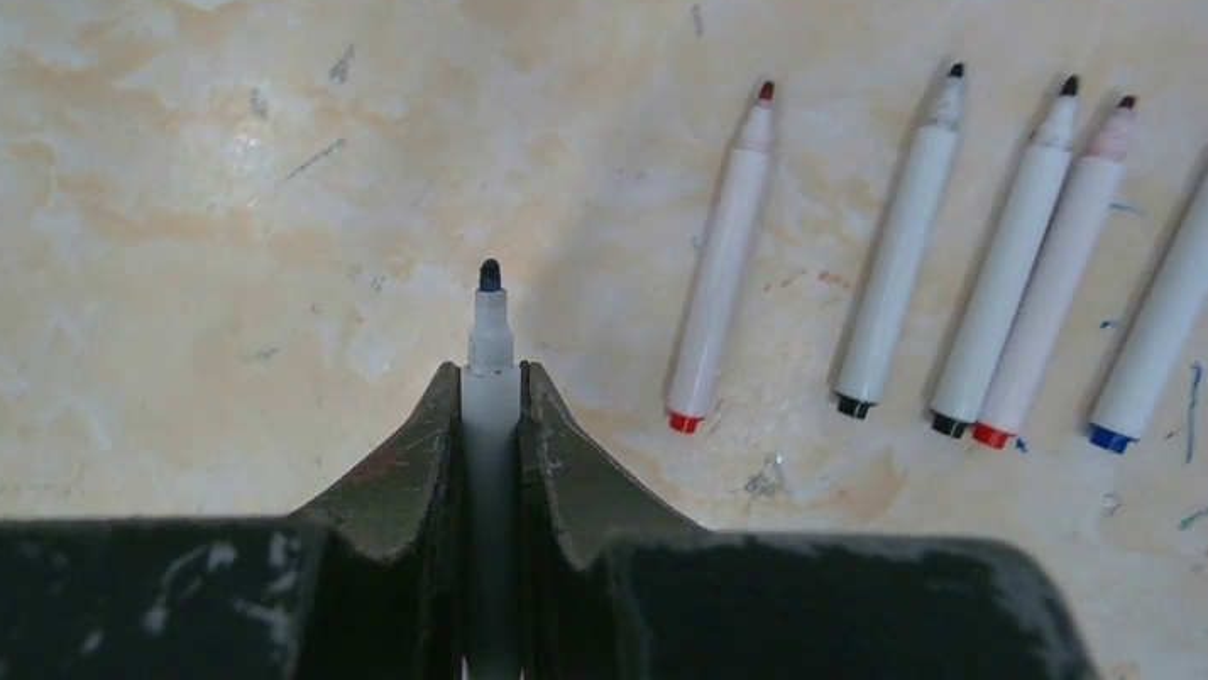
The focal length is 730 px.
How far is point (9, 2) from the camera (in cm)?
20.1
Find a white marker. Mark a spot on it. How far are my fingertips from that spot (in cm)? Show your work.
Where the fingertips would meet: pixel (498, 380), depth ≈ 14.9 cm
White marker: pixel (1093, 188), depth ≈ 16.5 cm
Forward = object depth - fingertip depth = 16.5 - 14.9 = 1.6 cm
Right of the fingertips ≈ 13.5 cm
Down from the fingertips ≈ -4.1 cm
Straight-line distance = √(forward² + right² + down²) = √(1.6² + 13.5² + (-4.1)²) = 14.2 cm
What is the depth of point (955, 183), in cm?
17.5
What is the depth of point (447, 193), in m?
0.191
